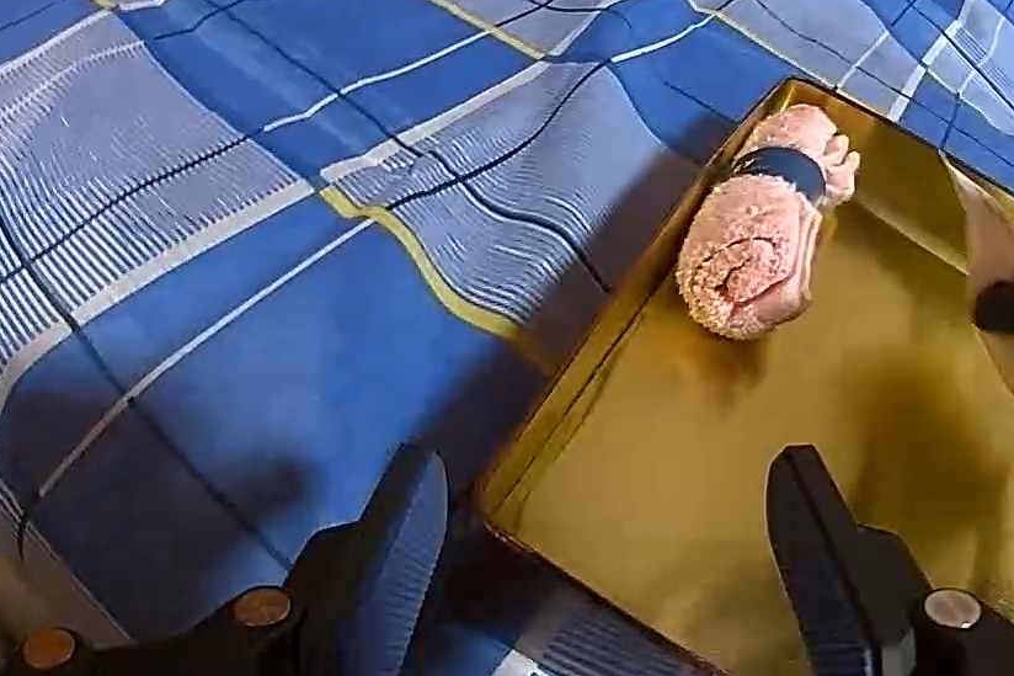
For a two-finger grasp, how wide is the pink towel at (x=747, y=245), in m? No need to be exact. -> To grasp the pink towel at (x=747, y=245), the gripper must open about 0.04 meters.
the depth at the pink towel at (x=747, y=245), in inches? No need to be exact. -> Along the camera's viewing axis, the pink towel at (x=747, y=245) is 10 inches out.
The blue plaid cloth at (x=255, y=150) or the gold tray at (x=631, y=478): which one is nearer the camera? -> For the blue plaid cloth at (x=255, y=150) versus the gold tray at (x=631, y=478), closer to the camera is the gold tray.
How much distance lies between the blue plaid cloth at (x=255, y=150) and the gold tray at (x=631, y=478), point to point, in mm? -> Taking depth into account, the blue plaid cloth at (x=255, y=150) and the gold tray at (x=631, y=478) are 191 millimeters apart.
